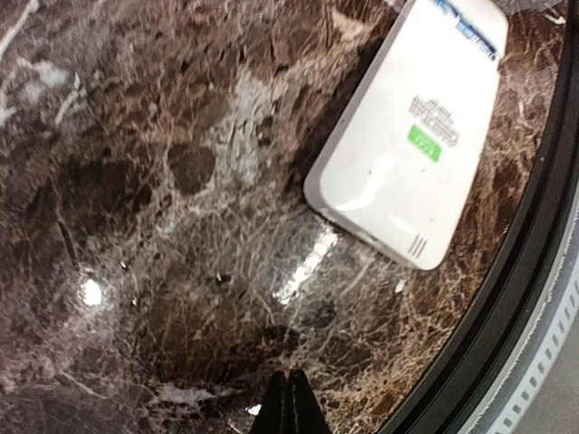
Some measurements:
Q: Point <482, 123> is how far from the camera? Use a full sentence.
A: The camera sees point <482, 123> at a depth of 0.105 m.
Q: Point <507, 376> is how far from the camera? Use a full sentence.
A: The camera sees point <507, 376> at a depth of 0.130 m.
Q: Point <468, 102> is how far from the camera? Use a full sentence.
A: The camera sees point <468, 102> at a depth of 0.102 m.
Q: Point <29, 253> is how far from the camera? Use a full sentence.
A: The camera sees point <29, 253> at a depth of 0.081 m.
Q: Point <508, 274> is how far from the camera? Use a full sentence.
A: The camera sees point <508, 274> at a depth of 0.132 m.
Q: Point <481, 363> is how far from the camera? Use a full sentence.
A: The camera sees point <481, 363> at a depth of 0.127 m.
